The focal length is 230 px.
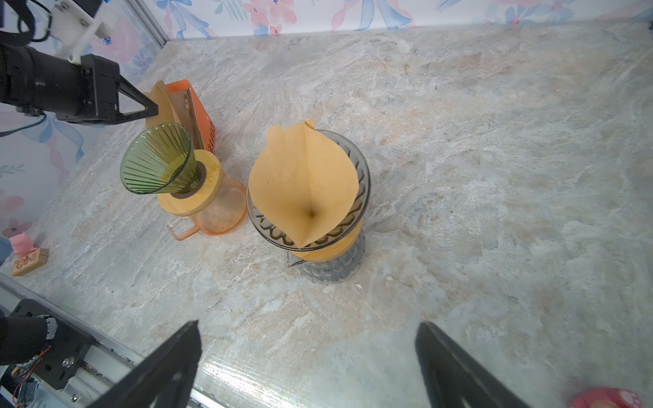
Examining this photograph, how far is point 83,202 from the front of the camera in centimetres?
51.5

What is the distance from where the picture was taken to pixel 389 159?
1.276ft

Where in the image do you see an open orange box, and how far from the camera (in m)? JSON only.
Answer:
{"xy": [200, 109], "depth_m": 0.447}

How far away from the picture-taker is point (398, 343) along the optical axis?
0.28m

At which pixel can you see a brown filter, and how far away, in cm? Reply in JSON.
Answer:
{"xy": [303, 184], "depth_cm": 24.6}

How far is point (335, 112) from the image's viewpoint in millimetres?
459

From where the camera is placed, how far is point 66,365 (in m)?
0.35

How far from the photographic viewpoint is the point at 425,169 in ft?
1.20

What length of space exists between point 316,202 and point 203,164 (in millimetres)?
192

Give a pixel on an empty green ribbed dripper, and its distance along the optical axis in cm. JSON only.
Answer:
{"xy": [155, 159], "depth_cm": 31.0}

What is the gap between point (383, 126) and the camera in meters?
0.42

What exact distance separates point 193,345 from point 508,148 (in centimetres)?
45.8

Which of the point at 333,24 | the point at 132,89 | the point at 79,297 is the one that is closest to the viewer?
the point at 132,89

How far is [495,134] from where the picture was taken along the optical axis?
1.198ft

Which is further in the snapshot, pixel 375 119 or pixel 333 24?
pixel 333 24

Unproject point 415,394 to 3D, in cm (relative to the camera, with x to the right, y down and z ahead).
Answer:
(12.1, 20.3, 25.9)

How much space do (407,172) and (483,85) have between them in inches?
8.47

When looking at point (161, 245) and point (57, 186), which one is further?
point (57, 186)

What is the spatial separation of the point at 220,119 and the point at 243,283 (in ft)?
1.17

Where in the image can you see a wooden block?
(26, 252)

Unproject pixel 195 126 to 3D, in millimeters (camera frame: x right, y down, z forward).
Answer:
(-209, -133, 424)
